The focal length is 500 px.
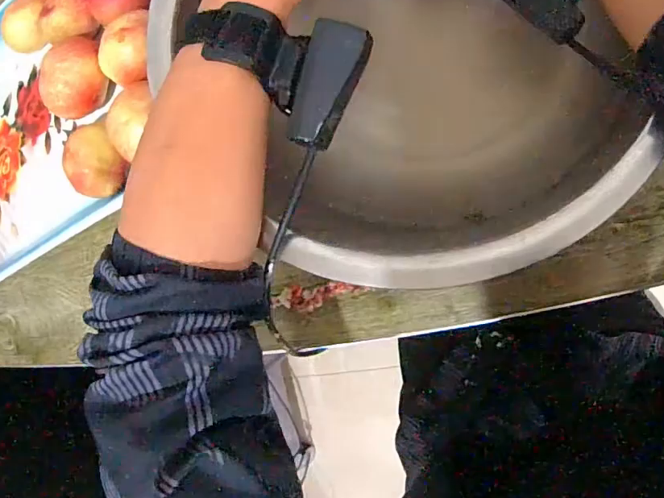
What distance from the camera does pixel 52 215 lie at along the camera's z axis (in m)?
0.477

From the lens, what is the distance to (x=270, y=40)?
0.243m

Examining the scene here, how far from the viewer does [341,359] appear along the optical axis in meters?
1.555

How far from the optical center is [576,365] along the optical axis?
39.4cm

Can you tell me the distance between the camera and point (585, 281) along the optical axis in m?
0.320

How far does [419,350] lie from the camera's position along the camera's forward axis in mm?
503

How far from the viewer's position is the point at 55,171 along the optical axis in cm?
46.9

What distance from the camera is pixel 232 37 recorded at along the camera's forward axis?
23.5cm

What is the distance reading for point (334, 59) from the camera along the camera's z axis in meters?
0.252
